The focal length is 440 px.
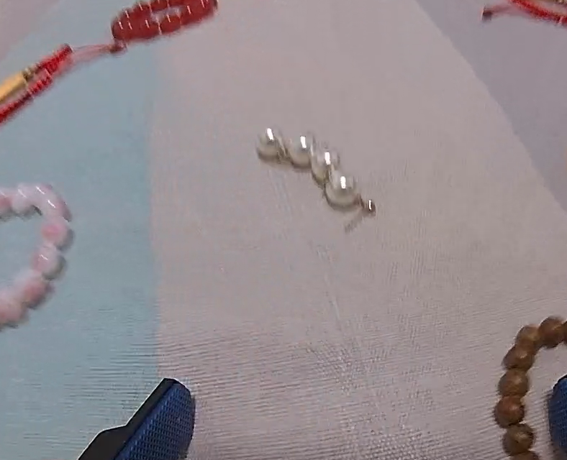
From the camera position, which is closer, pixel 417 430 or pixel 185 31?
pixel 417 430

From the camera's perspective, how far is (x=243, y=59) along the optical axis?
21.3 centimetres

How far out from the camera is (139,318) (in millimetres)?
133

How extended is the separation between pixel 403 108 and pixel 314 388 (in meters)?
0.12

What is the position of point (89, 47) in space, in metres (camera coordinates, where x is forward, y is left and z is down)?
(0.251, 0.130, -0.117)

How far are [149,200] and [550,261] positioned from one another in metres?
0.14

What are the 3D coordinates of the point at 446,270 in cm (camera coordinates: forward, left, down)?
(13.0, -5.0, 1.2)

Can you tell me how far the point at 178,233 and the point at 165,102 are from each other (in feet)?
0.26

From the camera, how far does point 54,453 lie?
0.356 feet

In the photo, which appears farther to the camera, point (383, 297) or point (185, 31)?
point (185, 31)

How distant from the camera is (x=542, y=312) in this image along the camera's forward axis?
0.383ft

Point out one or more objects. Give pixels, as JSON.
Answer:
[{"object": "red cord bracelet", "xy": [16, 97]}, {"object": "red bead bracelet", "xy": [163, 12]}, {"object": "brown wooden bead bracelet", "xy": [527, 359]}]

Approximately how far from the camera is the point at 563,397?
90mm

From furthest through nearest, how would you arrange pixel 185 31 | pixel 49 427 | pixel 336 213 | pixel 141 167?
pixel 185 31 > pixel 141 167 > pixel 336 213 > pixel 49 427

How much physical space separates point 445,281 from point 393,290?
17 millimetres

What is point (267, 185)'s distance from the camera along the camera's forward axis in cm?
15.8

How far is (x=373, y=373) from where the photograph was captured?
0.11 metres

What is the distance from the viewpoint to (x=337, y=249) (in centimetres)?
13.9
